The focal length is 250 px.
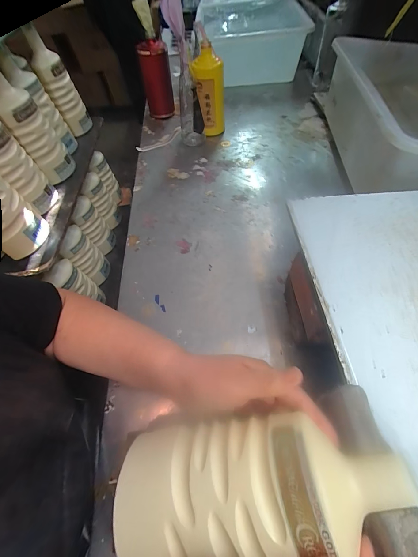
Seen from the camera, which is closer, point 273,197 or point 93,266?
point 273,197

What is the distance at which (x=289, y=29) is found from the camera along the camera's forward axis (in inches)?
25.92

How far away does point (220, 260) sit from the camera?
0.487 metres

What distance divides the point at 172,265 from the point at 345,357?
1.074 feet

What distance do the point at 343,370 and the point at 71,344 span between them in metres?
0.300

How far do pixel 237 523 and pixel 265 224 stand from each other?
1.555 ft

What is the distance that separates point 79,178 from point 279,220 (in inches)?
19.47

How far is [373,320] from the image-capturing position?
27.3cm

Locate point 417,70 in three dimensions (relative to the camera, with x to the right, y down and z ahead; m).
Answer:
(0.467, -0.466, 0.564)

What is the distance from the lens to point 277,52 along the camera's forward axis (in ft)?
2.373

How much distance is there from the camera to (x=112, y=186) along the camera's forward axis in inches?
35.47

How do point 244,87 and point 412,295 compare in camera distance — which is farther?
point 244,87

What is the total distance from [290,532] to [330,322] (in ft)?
0.600

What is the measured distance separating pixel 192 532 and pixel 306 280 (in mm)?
271

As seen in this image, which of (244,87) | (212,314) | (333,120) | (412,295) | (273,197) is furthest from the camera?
(244,87)

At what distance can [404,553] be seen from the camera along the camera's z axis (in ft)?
0.506

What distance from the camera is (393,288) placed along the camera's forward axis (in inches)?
11.54

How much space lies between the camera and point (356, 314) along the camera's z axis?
0.915 feet

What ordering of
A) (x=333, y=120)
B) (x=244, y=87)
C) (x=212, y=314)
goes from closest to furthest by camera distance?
1. (x=212, y=314)
2. (x=333, y=120)
3. (x=244, y=87)

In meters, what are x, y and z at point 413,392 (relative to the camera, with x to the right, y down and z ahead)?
(0.188, 0.105, 0.233)

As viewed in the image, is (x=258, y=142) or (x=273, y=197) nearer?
(x=273, y=197)

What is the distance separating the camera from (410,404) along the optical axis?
228 mm

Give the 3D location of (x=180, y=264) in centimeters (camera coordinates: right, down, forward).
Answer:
(-5.6, -2.8, 48.5)
